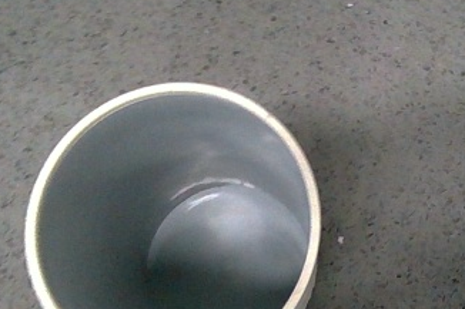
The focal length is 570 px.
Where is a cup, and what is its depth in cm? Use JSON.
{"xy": [174, 217], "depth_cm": 25.4}
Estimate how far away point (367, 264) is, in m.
0.248
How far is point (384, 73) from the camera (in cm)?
27.2
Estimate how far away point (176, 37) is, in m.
0.278
